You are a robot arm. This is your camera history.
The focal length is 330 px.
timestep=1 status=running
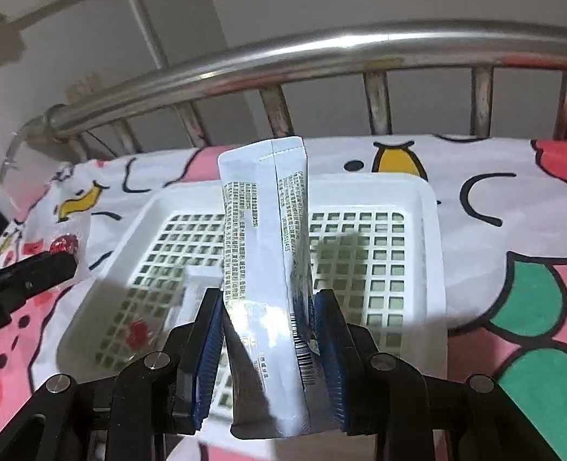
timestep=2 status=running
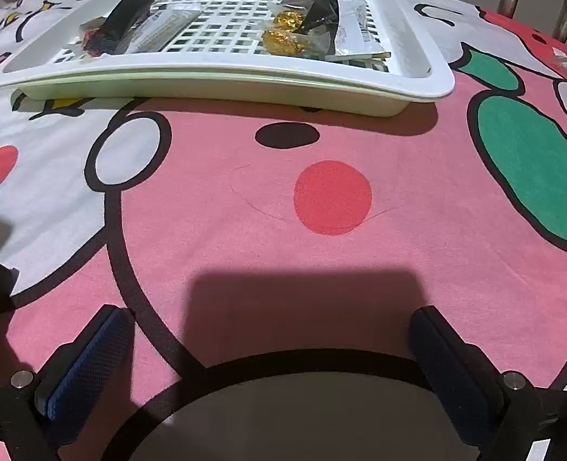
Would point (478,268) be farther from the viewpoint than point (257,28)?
Nope.

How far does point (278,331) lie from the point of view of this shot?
About 0.113 m.

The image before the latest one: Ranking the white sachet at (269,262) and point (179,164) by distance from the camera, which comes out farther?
Point (179,164).

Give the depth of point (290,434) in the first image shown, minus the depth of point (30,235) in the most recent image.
-0.031 m.

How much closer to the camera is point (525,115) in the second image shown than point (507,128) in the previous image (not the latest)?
1.045 m.

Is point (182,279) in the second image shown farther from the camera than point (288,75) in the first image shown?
Nope.

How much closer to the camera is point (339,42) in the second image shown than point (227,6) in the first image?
1.035 m.

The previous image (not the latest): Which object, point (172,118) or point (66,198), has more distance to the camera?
Point (172,118).

